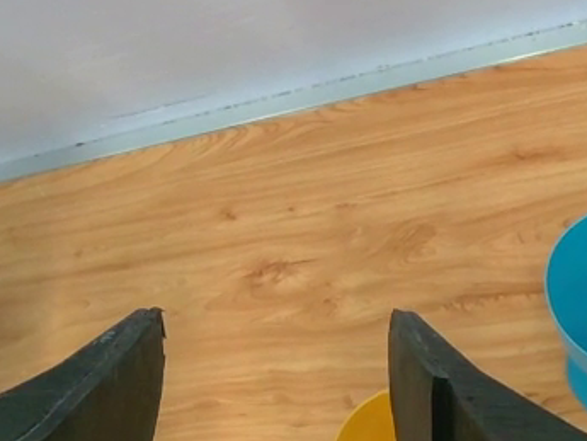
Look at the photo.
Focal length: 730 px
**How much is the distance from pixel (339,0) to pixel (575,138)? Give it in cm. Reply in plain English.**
Measured point to point, pixel (339,0) and pixel (575,138) are 21.1 centimeters apart.

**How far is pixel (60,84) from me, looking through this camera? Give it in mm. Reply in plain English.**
The depth of pixel (60,84) is 663 millimeters.

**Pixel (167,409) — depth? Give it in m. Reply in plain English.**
The distance from the camera to pixel (167,409) is 0.568 meters.

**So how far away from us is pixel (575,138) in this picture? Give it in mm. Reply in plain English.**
The distance from the camera to pixel (575,138) is 546 millimeters.

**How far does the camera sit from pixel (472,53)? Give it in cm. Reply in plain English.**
From where the picture was taken, pixel (472,53) is about 62.1 centimeters away.

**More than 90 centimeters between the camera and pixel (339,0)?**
nope

